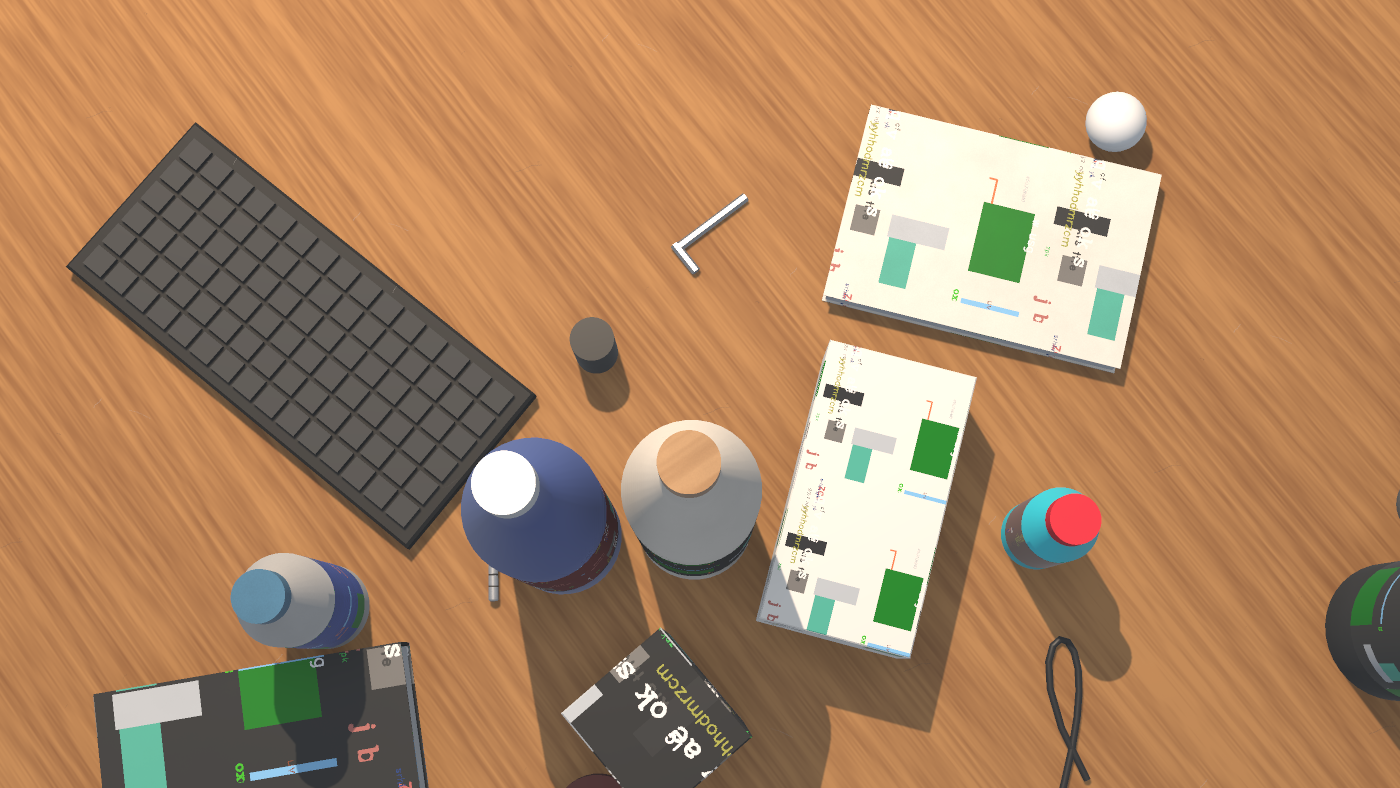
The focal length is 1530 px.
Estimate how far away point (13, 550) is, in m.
1.004
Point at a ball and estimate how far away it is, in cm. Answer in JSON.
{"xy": [1116, 121], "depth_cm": 101.1}
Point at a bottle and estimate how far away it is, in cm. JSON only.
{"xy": [1051, 528], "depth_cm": 89.3}
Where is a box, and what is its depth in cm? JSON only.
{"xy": [657, 719], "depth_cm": 78.3}
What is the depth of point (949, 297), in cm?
101.4
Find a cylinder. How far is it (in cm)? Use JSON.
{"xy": [594, 345], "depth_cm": 98.1}
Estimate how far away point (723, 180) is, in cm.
104.6
